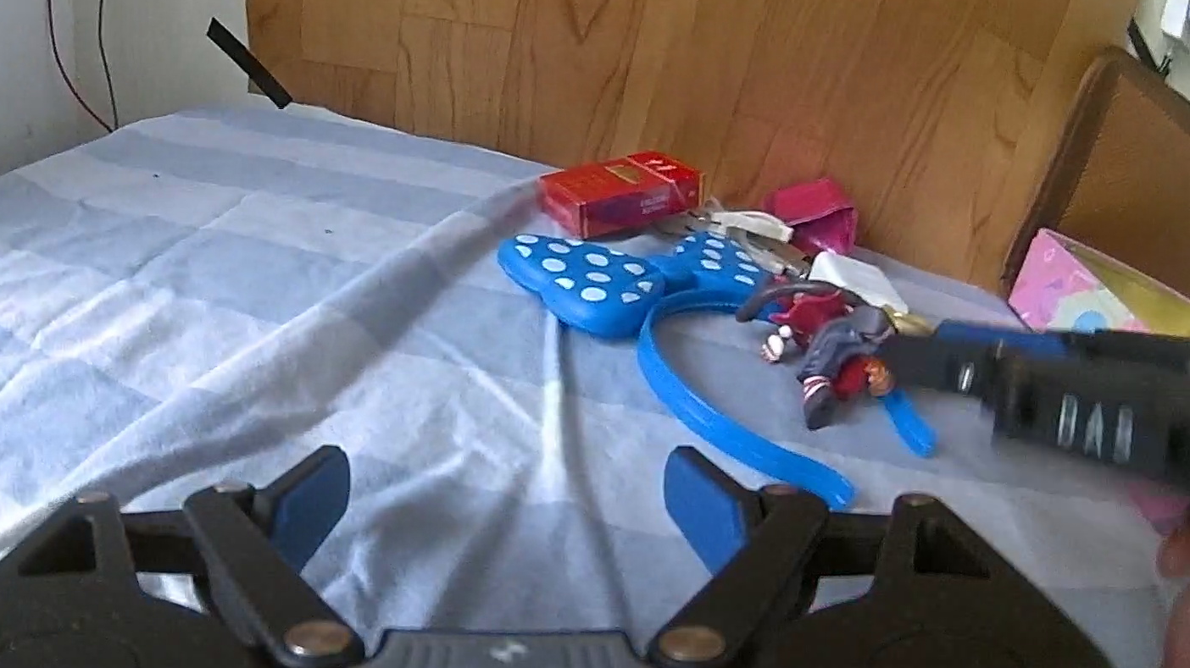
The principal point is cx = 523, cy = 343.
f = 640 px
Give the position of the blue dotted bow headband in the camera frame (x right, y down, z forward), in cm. 4.4, -1.4, 27.1
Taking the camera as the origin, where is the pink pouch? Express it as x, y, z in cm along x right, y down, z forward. 20.5, -6.5, 38.3
